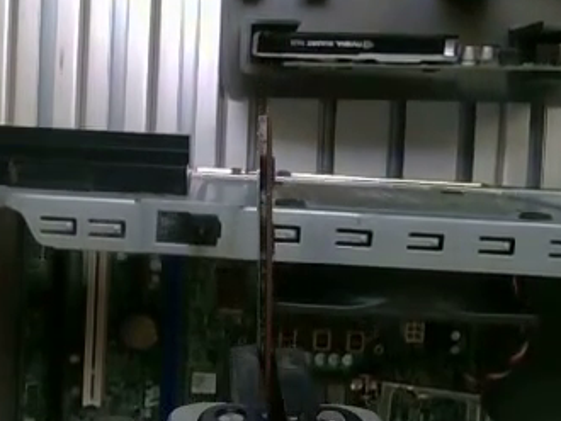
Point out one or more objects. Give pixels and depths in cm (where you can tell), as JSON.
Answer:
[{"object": "ram", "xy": [264, 257]}, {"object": "dark card", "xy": [352, 44], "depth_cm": 29.4}]

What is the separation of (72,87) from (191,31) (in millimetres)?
73

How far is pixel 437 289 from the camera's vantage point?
0.23 meters

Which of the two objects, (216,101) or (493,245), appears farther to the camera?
(216,101)

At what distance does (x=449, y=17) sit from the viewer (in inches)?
14.50

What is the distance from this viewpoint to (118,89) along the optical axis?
36.2cm

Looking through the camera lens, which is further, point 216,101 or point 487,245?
point 216,101

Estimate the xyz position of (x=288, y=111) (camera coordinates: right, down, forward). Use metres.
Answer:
(0.004, -0.055, 0.372)

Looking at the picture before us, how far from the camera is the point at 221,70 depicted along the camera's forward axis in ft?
1.20

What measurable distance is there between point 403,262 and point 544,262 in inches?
1.72

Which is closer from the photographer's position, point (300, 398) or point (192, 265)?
point (300, 398)

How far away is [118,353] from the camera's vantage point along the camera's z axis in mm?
363

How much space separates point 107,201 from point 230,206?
0.122 ft

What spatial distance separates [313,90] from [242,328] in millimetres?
136

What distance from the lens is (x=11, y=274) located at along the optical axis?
0.34m

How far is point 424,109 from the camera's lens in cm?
38.0

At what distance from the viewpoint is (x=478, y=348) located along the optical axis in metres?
0.38

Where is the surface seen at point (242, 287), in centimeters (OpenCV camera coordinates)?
(-2.1, 4.1, 36.7)
